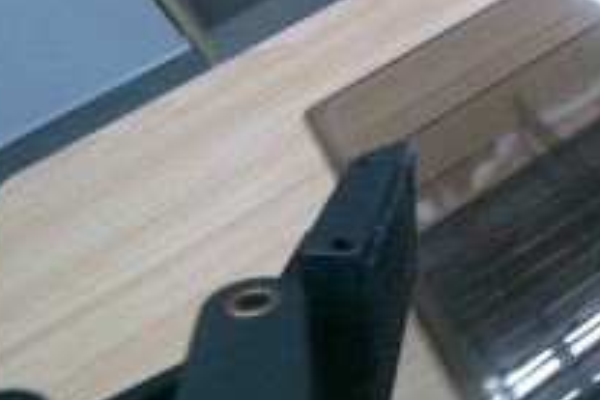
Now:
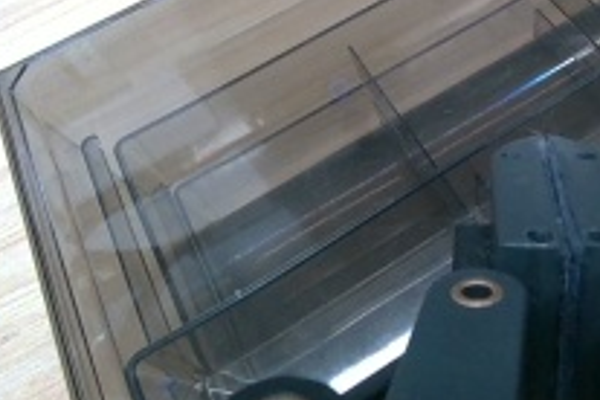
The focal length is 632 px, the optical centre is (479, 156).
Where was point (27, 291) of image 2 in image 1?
hidden
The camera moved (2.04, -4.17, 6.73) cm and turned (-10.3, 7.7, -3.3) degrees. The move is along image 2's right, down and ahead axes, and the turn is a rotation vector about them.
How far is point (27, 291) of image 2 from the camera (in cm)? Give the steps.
Match in image 1: hidden, so can't triangulate
Depth by eye ≈ 22.4 cm
